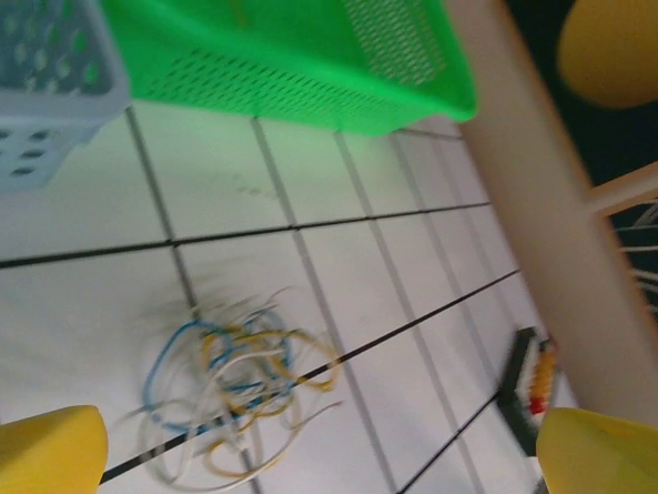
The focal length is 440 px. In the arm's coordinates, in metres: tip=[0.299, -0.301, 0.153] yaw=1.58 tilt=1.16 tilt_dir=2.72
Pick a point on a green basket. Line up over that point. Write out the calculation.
Green basket: at (314, 77)
Where the gripper would land: (88, 472)
Gap right in the image ≈ 0.037 m
Gap up in the image ≈ 0.193 m
Image right, in the arm's axes = (cos(yaw), sin(yaw)) = (cos(1.58), sin(1.58)) = (-0.009, 1.000)
Image up, in the arm's axes = (-sin(yaw), cos(yaw)) = (-1.000, -0.009)
Move = gap right × image right + gap up × image up = 0.037 × (-0.009, 1.000) + 0.193 × (-1.000, -0.009) = (-0.193, 0.035) m
Goal = tip + move = (0.299, -0.301) + (-0.193, 0.035) = (0.106, -0.266) m
Distance to move = √((-0.193)² + 0.035²) = 0.196 m
Lined up before the move (within 0.02 m)? 0.196 ≥ 0.02, so no
